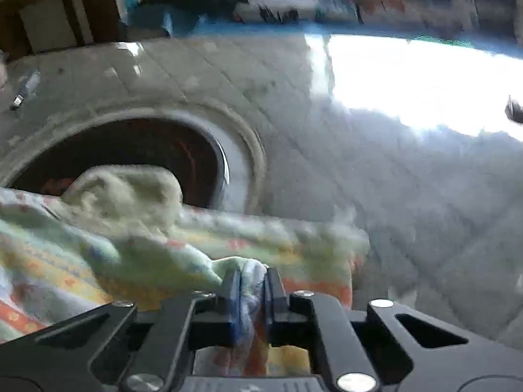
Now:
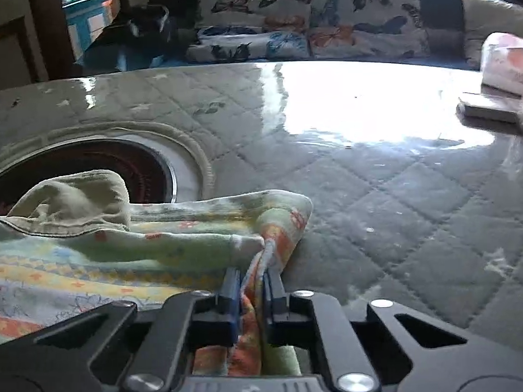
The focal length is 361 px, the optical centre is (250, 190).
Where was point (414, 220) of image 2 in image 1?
[455, 225]
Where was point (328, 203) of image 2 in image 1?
[374, 200]
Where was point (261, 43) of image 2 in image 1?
[309, 7]
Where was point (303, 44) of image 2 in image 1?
[352, 10]
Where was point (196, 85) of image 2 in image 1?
[247, 58]
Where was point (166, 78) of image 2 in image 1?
[216, 49]
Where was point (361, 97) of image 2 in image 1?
[412, 84]
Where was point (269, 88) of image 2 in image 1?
[319, 66]
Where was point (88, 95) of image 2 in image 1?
[136, 64]
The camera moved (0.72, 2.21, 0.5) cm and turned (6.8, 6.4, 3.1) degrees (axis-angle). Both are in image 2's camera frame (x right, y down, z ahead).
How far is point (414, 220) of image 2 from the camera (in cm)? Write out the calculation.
Same point in image 1: (455, 225)
Lens distortion: too large to triangulate
Depth ≈ 21.0 cm
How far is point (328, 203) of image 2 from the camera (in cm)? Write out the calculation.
Same point in image 1: (374, 200)
Lens distortion: too large to triangulate
Depth ≈ 23.2 cm
